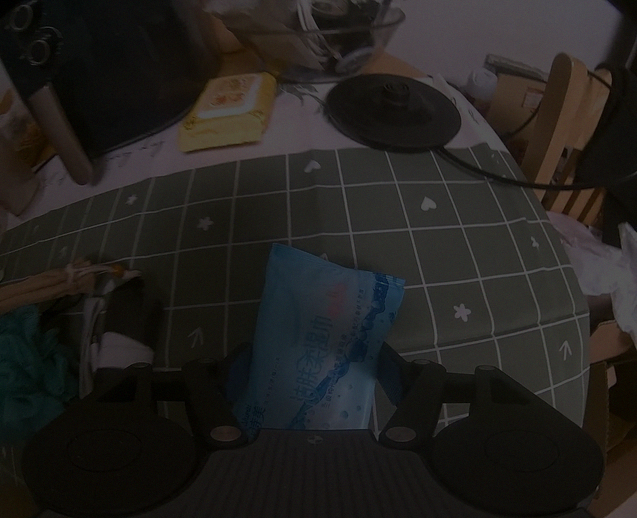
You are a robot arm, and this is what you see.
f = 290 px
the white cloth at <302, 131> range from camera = 11.2 inches
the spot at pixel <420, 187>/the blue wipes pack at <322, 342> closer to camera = the blue wipes pack at <322, 342>
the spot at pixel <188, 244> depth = 9.3 inches
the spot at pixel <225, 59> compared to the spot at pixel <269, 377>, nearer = the spot at pixel <269, 377>
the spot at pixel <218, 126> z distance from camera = 10.1 inches
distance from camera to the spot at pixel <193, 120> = 10.1 inches
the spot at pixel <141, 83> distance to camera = 9.4 inches
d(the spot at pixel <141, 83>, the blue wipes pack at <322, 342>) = 13.1 inches
